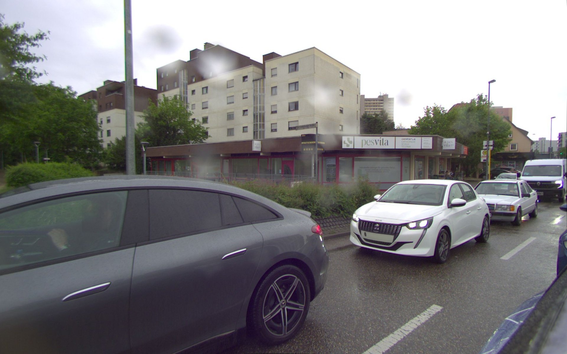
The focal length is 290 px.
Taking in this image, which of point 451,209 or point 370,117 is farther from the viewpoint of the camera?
point 370,117

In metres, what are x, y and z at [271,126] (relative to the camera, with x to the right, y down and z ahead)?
(-1.28, -7.04, 45.36)

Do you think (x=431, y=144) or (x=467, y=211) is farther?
(x=431, y=144)

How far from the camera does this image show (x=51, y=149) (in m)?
36.9

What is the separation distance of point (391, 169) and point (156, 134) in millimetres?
29776

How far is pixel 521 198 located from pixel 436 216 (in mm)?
6489

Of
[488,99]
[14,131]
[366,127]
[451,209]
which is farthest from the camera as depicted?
[366,127]

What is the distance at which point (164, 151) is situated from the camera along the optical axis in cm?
3391

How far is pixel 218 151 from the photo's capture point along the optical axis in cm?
2801

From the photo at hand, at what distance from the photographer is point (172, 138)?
40693 millimetres

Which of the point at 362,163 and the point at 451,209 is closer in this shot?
the point at 451,209

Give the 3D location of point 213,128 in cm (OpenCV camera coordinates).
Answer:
(-1210, -801, 5388)

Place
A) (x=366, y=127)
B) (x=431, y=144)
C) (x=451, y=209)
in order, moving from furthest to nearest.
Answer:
(x=366, y=127) > (x=431, y=144) > (x=451, y=209)

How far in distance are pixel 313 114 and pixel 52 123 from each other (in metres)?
32.3

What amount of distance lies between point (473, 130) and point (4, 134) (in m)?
57.5

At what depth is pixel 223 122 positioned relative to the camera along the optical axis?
5221 cm

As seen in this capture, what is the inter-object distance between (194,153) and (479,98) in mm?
45460

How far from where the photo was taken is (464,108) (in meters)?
49.3

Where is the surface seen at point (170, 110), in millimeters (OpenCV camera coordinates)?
(-16167, -8943, 43239)

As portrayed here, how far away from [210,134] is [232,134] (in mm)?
6221

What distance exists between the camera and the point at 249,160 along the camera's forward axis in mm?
27426

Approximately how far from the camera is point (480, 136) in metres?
36.4

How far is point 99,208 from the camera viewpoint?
2.17 m
